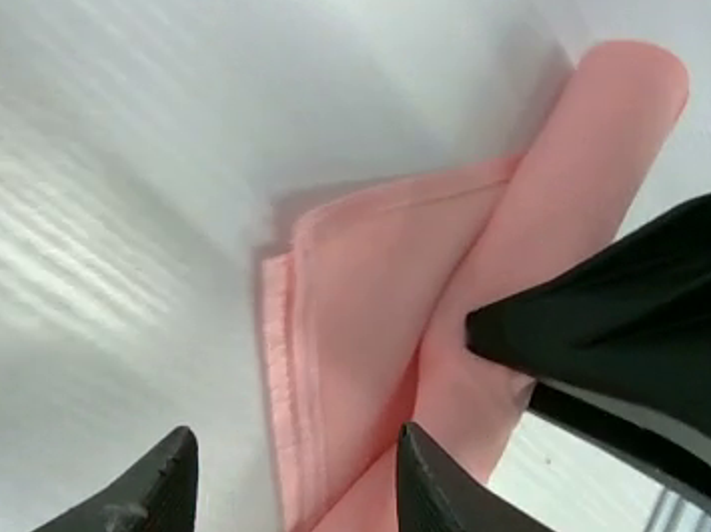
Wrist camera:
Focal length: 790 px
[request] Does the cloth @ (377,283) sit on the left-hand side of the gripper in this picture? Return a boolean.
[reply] False
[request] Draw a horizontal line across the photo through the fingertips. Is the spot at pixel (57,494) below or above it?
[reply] Below
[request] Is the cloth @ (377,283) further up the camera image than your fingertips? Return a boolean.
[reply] True
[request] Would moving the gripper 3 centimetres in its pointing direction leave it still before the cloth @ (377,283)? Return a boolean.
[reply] True
